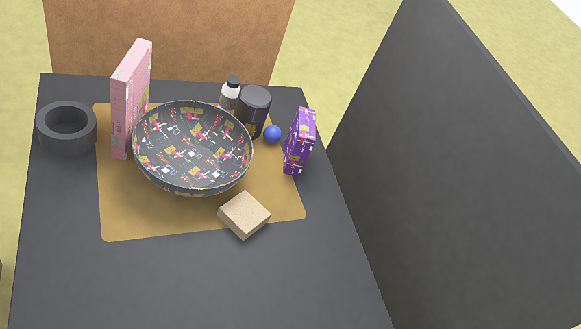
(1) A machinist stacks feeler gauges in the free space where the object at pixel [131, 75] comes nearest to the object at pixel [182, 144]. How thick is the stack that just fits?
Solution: 0.7 cm
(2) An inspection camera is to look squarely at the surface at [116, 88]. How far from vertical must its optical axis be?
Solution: 90 deg
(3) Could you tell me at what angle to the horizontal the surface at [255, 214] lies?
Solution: 0 deg
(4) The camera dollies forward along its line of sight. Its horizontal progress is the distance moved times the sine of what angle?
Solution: 44 deg
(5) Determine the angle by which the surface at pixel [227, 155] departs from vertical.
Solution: 56 deg
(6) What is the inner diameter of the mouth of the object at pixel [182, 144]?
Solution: 22.9 cm
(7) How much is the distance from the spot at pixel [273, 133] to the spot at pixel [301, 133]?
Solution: 11.6 cm
